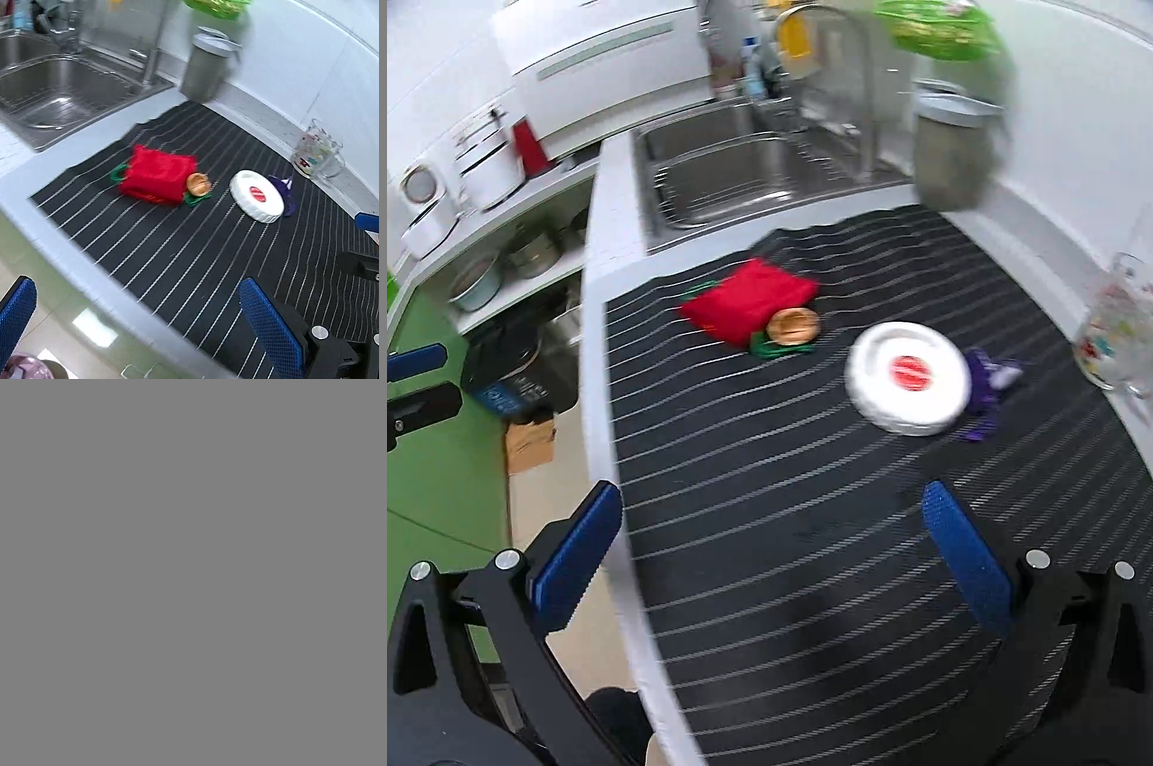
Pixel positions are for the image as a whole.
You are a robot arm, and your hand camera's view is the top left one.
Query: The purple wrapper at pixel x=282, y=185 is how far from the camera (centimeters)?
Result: About 41.4 centimetres
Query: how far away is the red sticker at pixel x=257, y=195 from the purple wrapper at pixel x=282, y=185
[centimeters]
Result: About 6.1 centimetres
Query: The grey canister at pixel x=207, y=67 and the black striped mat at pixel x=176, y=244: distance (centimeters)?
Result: About 39.4 centimetres
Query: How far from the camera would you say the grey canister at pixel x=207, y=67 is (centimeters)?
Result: About 50.2 centimetres
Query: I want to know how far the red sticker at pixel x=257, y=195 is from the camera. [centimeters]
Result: About 39.0 centimetres
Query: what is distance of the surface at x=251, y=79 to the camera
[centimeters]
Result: About 55.6 centimetres
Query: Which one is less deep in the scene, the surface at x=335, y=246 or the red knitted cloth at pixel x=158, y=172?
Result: The red knitted cloth at pixel x=158, y=172
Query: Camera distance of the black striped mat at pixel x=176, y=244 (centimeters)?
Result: About 29.5 centimetres
